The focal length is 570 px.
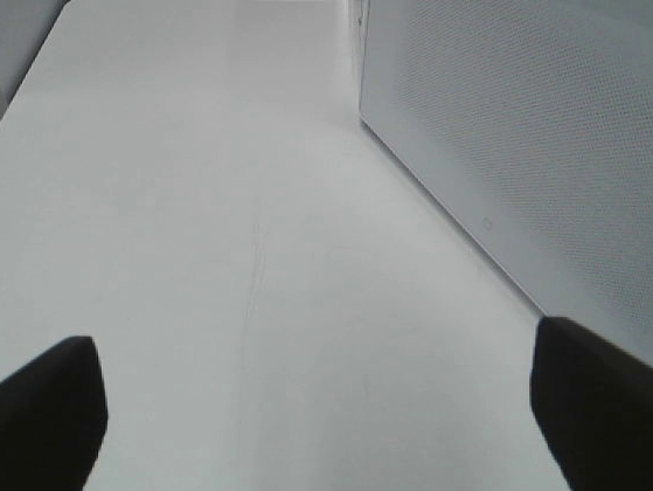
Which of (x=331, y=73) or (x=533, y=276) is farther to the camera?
(x=331, y=73)

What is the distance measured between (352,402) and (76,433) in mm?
285

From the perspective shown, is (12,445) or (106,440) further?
(106,440)

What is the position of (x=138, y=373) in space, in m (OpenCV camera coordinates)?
(-0.126, 0.085, 0.389)

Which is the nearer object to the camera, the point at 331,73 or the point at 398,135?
the point at 398,135

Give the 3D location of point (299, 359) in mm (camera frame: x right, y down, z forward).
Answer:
(-18, 78, 398)

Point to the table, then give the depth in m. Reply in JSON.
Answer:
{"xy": [207, 205], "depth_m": 0.486}

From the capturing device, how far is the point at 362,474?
13.84 inches

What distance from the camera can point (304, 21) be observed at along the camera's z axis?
0.67 meters

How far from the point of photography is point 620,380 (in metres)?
0.09

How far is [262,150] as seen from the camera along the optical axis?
0.53m

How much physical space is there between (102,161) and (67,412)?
0.45 meters

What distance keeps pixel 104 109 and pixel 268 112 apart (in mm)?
161

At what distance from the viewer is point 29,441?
9.3cm

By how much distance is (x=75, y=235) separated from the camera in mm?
463

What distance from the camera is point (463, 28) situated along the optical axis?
1.225ft

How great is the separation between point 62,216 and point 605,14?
413 millimetres

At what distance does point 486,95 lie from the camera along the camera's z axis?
1.245 feet
